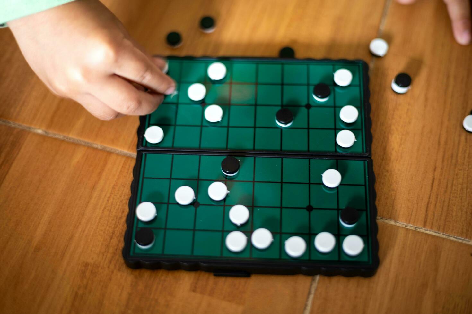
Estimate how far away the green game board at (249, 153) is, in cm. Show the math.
Endpoints: (133, 167), (373, 166)
True size ≈ 13.9 cm
Size in pixels = √((373 - 133)² + (167 - 166)²) = 240 px
Focal length ≈ 680 px
Distance = focal length · true size / size in pixels = 680 · 13.9 / 240 = 39.4 cm
